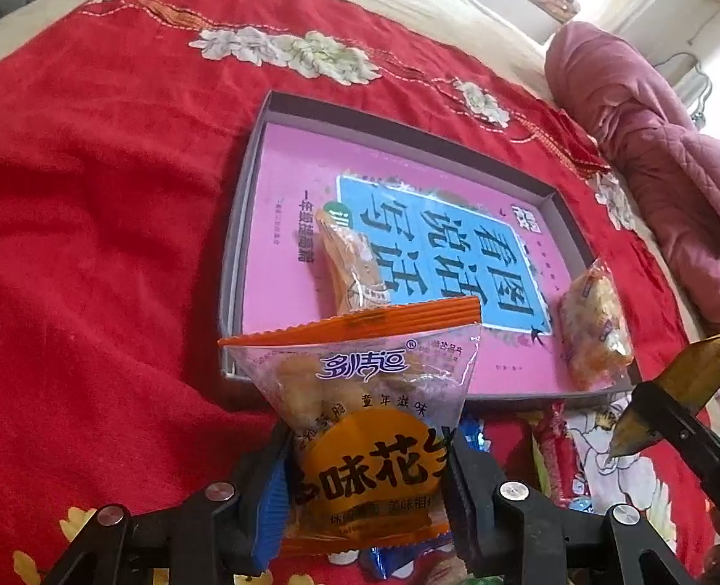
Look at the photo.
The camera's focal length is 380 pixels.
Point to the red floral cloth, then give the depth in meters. (70, 281), 0.152 m
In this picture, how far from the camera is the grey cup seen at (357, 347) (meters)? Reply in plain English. I can't find the grey cup in this picture.
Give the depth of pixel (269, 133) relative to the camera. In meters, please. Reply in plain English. 0.266 m or so.
